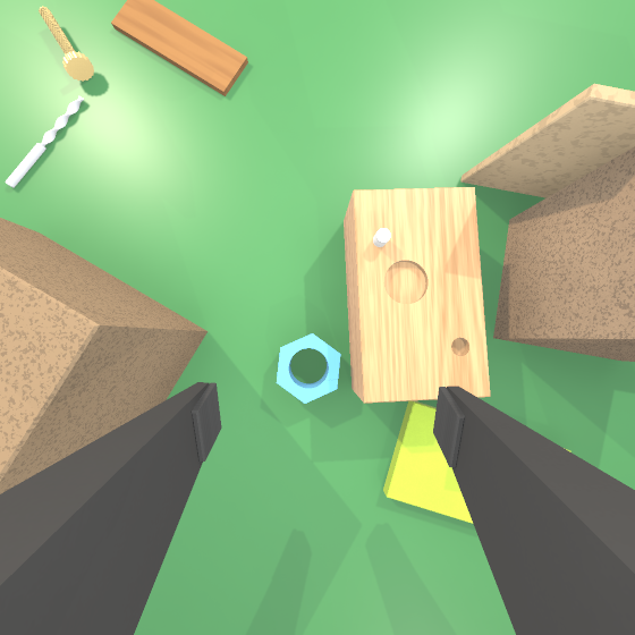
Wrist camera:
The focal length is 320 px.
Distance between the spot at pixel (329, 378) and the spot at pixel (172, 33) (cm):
22
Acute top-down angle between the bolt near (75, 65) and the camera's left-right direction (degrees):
58
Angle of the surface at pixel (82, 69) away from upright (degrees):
0
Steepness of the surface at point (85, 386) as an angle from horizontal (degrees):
90
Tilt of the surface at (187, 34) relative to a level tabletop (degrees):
0
